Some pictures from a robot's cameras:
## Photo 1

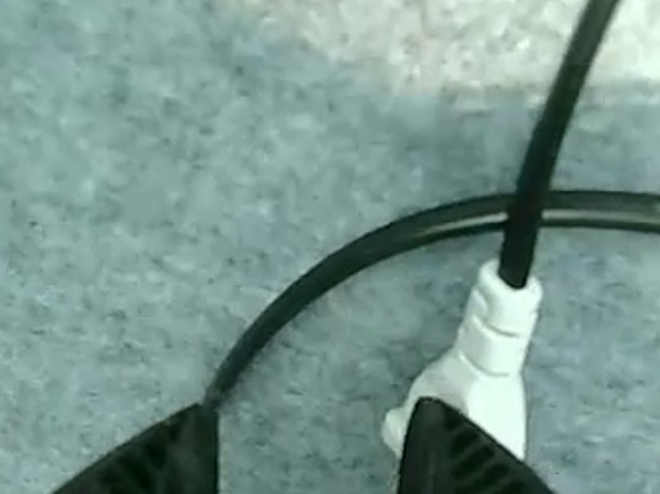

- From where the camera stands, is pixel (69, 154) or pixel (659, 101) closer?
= pixel (659, 101)
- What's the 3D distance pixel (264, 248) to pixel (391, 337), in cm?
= 2.5
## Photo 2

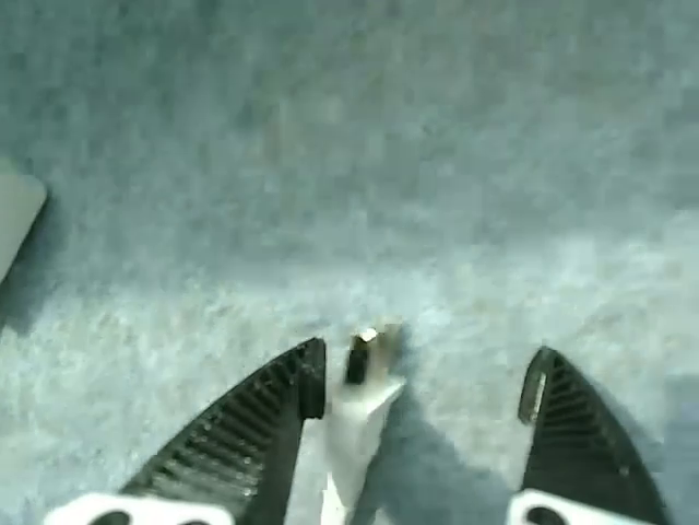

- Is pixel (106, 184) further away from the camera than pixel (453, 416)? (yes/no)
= Yes
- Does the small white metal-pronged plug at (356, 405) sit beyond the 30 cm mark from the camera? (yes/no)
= No
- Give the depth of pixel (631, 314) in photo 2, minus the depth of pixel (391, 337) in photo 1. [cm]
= -2.6
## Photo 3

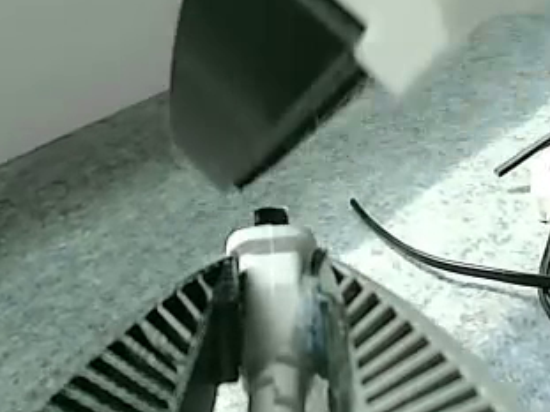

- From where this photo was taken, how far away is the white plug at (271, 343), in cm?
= 12.6
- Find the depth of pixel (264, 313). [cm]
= 12.8
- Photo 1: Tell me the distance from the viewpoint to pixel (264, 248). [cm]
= 13.8
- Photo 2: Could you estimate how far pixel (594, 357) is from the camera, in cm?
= 12.0
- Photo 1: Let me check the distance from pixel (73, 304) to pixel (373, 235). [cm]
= 5.6
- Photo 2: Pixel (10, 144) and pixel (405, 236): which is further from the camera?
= pixel (10, 144)
